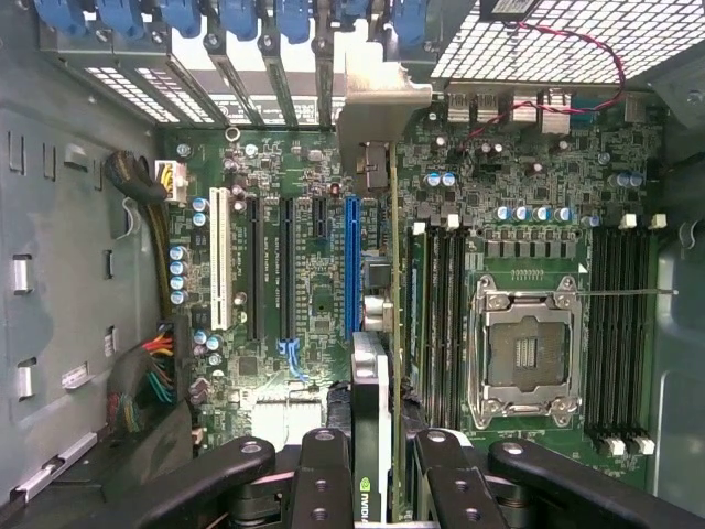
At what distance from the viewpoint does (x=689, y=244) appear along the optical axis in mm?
268

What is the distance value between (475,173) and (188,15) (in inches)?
7.42

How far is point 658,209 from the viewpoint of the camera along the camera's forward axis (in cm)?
28.5

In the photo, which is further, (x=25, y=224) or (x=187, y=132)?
(x=187, y=132)

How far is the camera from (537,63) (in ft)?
0.706

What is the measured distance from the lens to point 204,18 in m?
0.158

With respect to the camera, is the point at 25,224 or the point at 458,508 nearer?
the point at 458,508

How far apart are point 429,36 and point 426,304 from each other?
15.9 cm

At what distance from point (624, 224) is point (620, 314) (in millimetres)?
62

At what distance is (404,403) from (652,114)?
27.1 cm

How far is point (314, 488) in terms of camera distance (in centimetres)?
8.2

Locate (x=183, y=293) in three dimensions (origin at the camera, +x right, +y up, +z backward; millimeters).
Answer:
(-104, -15, -268)

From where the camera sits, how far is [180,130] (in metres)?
0.267

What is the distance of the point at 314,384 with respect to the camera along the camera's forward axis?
0.924 ft

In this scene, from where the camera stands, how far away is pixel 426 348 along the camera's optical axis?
11.06 inches

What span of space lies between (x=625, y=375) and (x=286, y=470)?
278 millimetres

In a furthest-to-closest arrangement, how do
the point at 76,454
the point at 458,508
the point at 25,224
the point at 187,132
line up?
the point at 187,132, the point at 76,454, the point at 25,224, the point at 458,508

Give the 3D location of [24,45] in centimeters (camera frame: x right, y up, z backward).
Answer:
(-11.7, 8.0, -15.4)

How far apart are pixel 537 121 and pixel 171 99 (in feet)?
0.665

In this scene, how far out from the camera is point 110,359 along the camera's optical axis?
0.706 feet

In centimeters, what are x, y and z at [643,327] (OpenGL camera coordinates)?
(19.6, -3.9, -28.8)

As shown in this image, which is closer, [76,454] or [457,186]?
[76,454]

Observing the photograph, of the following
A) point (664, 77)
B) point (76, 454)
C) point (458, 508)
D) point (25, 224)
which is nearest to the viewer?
point (458, 508)
